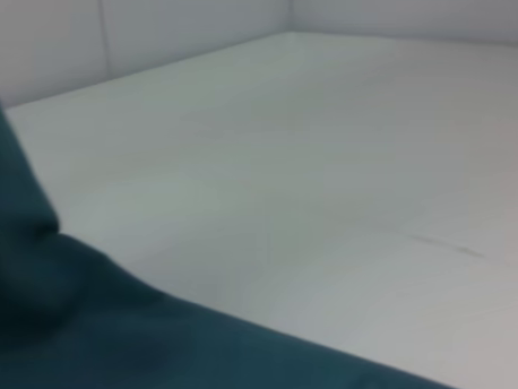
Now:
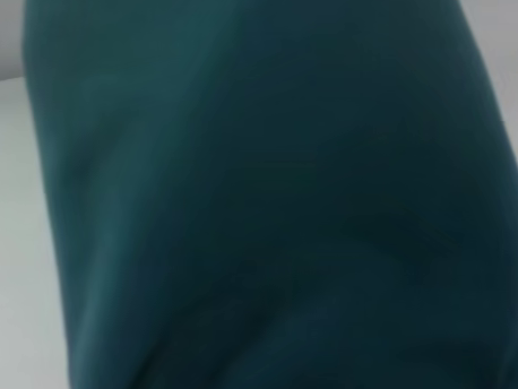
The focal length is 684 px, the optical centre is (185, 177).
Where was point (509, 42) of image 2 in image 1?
[221, 97]
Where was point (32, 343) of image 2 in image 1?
out of view
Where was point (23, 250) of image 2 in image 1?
out of view
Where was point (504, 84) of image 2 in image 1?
[208, 131]
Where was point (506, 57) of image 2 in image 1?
[215, 109]
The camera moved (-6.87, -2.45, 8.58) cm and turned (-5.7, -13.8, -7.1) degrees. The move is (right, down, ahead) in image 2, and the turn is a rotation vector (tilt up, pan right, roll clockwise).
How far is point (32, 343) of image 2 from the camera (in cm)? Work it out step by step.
In image 1: out of view, so can't triangulate
Depth ≈ 30.5 cm
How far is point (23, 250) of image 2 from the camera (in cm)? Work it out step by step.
In image 1: out of view, so can't triangulate
Depth ≈ 37.9 cm
